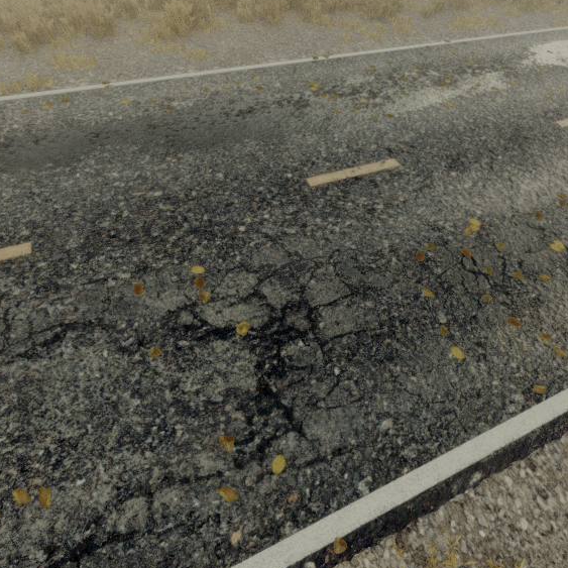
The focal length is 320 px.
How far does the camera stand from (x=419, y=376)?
323 centimetres

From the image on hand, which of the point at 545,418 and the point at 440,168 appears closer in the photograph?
the point at 545,418

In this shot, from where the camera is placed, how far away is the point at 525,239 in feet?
14.2

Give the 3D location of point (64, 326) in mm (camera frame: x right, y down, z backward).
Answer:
(-2178, 423, -3154)

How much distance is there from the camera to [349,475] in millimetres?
2728

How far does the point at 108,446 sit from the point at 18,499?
0.68m

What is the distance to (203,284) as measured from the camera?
3526 mm

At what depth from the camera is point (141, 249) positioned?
3725 millimetres

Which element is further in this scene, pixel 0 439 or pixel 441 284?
pixel 441 284

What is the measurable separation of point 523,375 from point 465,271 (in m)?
1.28

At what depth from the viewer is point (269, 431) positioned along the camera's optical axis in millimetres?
2836

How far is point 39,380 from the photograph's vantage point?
287 centimetres

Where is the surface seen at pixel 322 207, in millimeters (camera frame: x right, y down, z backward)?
(508, -1014, -4331)

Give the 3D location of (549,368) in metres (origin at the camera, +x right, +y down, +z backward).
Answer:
(2.79, 0.90, -3.42)

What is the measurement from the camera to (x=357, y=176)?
4.73 m

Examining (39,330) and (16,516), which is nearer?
(16,516)

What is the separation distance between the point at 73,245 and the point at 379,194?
3941 mm

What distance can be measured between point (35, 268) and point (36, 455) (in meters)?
1.93

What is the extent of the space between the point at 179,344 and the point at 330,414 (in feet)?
5.24

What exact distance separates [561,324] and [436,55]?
660cm

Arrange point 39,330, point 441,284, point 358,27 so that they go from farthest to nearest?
point 358,27, point 441,284, point 39,330

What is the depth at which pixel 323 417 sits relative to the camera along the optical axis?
9.66ft

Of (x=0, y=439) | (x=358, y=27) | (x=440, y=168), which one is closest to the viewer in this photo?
(x=0, y=439)
